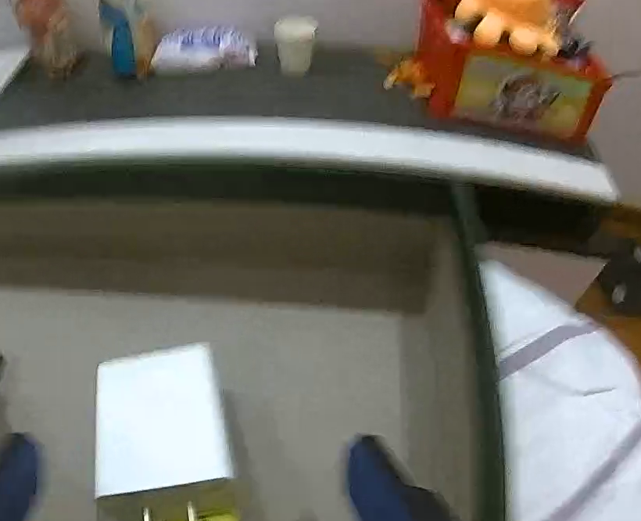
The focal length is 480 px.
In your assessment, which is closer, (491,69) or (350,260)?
(350,260)

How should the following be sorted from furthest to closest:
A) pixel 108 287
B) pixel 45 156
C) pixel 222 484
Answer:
pixel 45 156
pixel 108 287
pixel 222 484

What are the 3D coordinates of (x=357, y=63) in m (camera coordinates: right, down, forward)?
(0.091, -0.388, 0.907)

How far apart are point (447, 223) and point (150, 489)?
0.127m

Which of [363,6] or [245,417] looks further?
[363,6]

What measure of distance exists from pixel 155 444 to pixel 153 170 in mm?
96

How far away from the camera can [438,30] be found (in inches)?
29.13

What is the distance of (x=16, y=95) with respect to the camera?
808mm

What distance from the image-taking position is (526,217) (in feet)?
2.632

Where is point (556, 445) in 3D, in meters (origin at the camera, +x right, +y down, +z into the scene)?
(0.098, 0.067, 0.165)

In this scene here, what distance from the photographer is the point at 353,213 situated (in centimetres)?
17.6

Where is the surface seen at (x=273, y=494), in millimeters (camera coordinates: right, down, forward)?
(-13, 77, 147)

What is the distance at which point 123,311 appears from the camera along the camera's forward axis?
181 millimetres

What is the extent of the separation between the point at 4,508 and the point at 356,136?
0.746m

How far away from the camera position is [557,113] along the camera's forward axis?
2.573ft

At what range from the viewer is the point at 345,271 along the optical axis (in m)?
0.193

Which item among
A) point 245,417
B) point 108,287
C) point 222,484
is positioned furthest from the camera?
point 108,287

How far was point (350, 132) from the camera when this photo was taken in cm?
76.8

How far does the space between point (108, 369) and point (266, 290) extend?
0.237 feet

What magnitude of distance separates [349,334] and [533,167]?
71.3 centimetres

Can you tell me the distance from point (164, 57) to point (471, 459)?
2.972 feet

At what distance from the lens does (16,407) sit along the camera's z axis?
15.1 centimetres

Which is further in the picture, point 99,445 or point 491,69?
point 491,69
